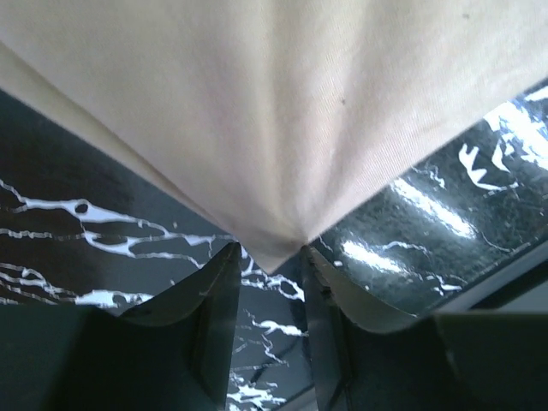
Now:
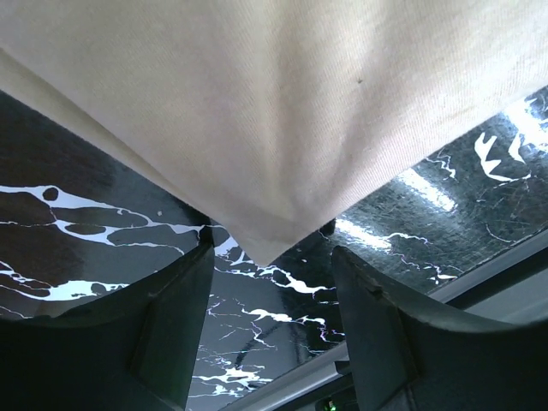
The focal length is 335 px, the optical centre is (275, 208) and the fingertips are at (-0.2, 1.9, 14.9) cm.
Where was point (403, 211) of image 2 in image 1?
[399, 220]
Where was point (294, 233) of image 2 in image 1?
[295, 242]
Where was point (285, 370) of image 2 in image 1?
[298, 389]
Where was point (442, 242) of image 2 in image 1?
[441, 251]
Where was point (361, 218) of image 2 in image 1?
[360, 228]
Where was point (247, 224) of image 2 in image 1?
[254, 234]
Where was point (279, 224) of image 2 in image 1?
[281, 233]
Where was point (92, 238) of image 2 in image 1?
[116, 249]
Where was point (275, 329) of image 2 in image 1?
[295, 345]
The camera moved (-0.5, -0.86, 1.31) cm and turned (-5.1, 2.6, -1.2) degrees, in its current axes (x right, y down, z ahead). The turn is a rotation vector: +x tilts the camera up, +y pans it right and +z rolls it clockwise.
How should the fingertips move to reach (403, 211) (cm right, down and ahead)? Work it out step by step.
Same point in image 1: (399, 220)
Lens distortion: small
Corrected for the turn = (399, 220) rotated by (5.1, -2.6, 1.2) degrees = (382, 193)
Disparity in x = 382 − 403 = -21 px
Pixels from centre = 382 − 275 = 107 px
Depth = (focal length × move right − pixels from centre × move ahead) ÷ disparity = (335 × (-0.5) − 107 × 1.31) ÷ (-21) = (-167.5 − 140.17) ÷ (-21) = -307.67 ÷ (-21) = 14.7 cm
Right of the camera = (x − centre x) × depth ÷ focal length = (403 − 275) × 14.7 ÷ 335 = 5.6 cm
Down from the camera = (y − centre y) × depth ÷ focal length = (211 − 208) × 14.7 ÷ 335 = 0.1 cm
From the fingertips = (right, down, depth) − fingertips = (5.6, 0.1, 14.7) − (-0.2, 1.9, 14.9) = (5.8, -1.8, -0.2) cm
Between the fingers? no
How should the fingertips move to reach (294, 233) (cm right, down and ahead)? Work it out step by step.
Same point in image 1: (295, 242)
Lens distortion: small
Corrected for the turn = (295, 242) rotated by (5.1, -2.6, 1.2) degrees = (279, 212)
Disparity in y = 212 − 233 = -21 px
Pixels from centre = 212 − 208 = 4 px
Depth = (focal length × move down − pixels from centre × move ahead) ÷ disparity = (335 × (-0.86) − 4 × 1.31) ÷ (-21) = (-288.1 − 5.24) ÷ (-21) = -293.34 ÷ (-21) = 14.0 cm
Right of the camera = (x − centre x) × depth ÷ focal length = (294 − 275) × 14.0 ÷ 335 = 0.8 cm
Down from the camera = (y − centre y) × depth ÷ focal length = (233 − 208) × 14.0 ÷ 335 = 1.0 cm
From the fingertips = (right, down, depth) − fingertips = (0.8, 1.0, 14.0) − (-0.2, 1.9, 14.9) = (1.0, -0.9, -0.9) cm
Between the fingers? maybe
